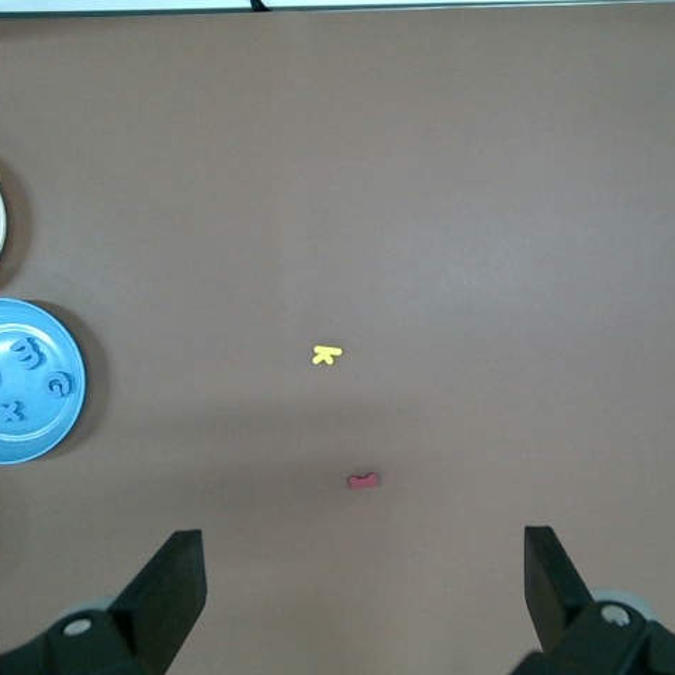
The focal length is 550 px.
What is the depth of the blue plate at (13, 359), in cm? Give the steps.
True size ≈ 19.4 cm
Edges: (16, 300), (16, 461)
Apparent size = 461 - 300 = 161 px
Distance from the camera = focal length · true size / apparent size = 550 · 19.4 / 161 = 66.3 cm
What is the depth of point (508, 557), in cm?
68.0
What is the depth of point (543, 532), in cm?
14.1
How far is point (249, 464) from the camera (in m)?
0.674
